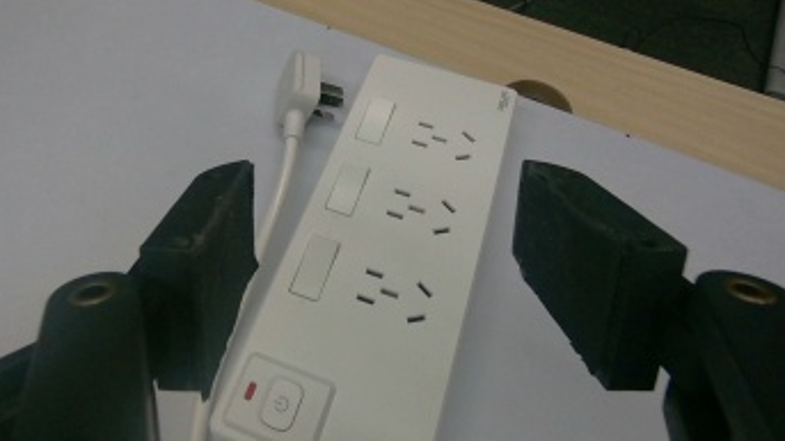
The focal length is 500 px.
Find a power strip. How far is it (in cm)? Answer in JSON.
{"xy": [335, 375], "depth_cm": 20.3}
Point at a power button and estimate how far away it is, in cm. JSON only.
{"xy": [282, 403], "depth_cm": 19.7}
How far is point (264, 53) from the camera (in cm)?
33.3
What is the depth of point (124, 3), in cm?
35.9
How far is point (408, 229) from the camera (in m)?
0.238
